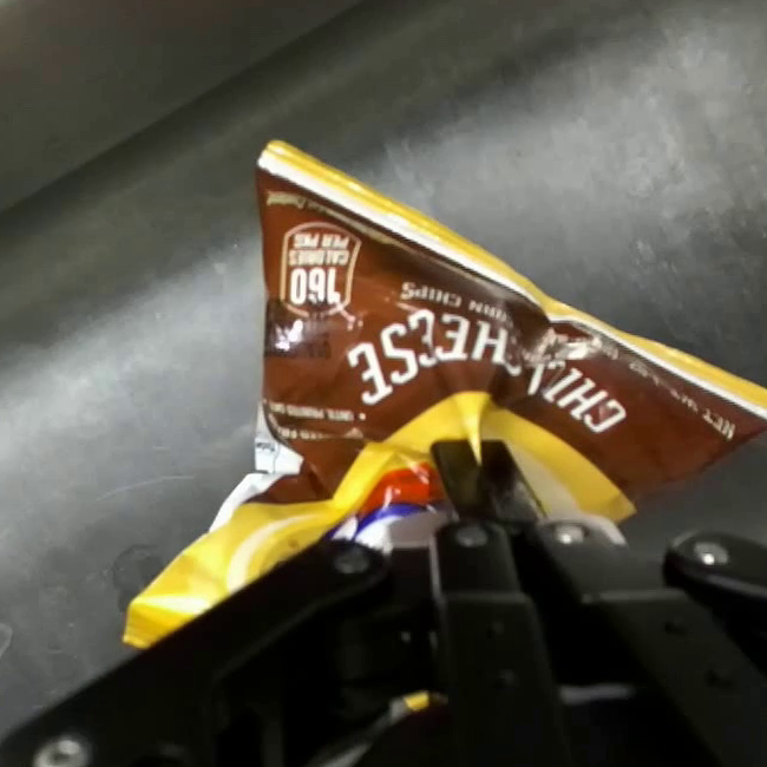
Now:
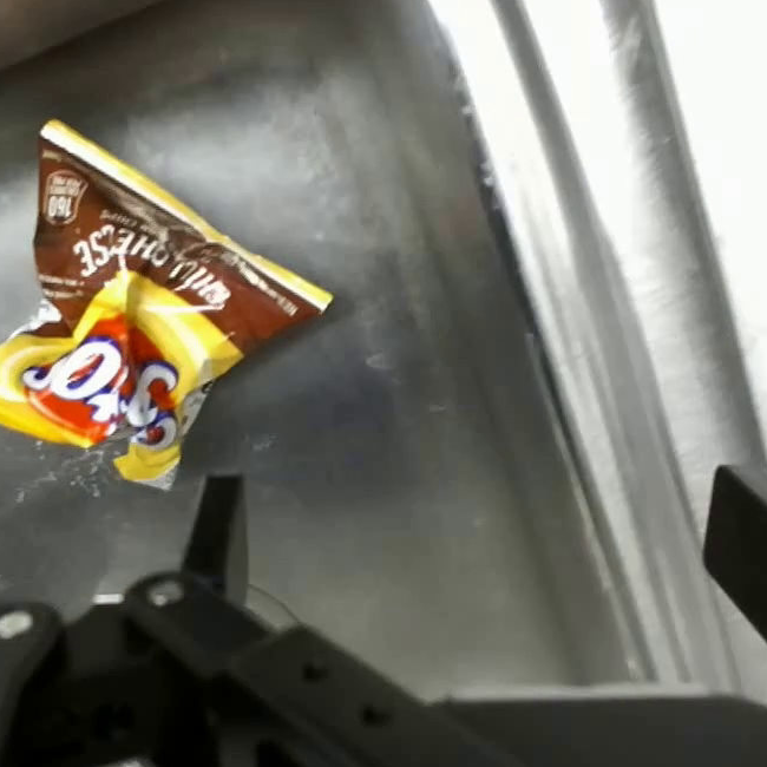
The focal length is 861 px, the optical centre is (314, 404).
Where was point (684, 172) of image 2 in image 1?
out of view
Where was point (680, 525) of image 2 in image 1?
out of view
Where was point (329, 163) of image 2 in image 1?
[678, 161]
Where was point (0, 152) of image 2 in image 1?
[214, 206]
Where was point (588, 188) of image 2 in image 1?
out of view
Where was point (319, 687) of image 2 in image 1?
on the gripper
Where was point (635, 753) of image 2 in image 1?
on the gripper
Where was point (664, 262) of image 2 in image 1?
out of view
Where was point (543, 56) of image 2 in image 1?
out of view
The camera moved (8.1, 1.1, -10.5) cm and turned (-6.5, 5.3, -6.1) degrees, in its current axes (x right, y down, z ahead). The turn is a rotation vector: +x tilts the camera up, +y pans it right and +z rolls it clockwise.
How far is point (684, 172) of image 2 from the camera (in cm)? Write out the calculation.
Match in image 1: out of view, so can't triangulate
Depth ≈ 23.0 cm
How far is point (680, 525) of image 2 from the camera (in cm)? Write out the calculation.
Match in image 1: out of view, so can't triangulate
Depth ≈ 25.5 cm
